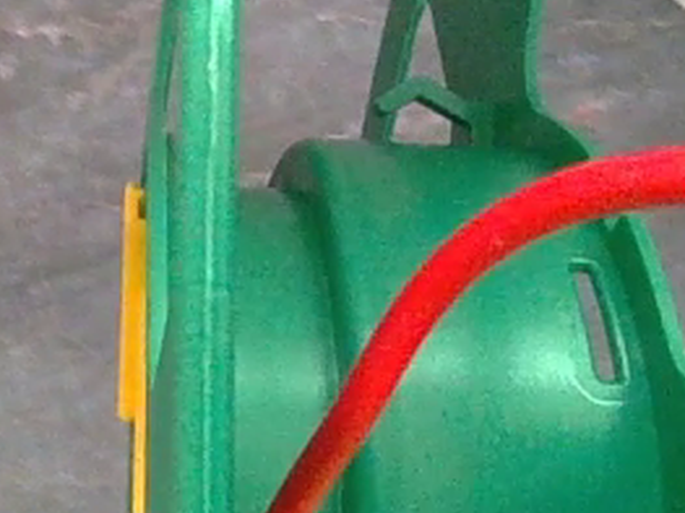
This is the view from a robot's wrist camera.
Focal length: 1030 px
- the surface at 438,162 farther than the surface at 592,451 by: 20 millimetres
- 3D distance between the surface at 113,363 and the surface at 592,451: 268 millimetres
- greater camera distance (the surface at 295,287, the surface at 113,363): the surface at 113,363
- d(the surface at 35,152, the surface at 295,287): 291 millimetres
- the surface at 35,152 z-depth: 395 millimetres
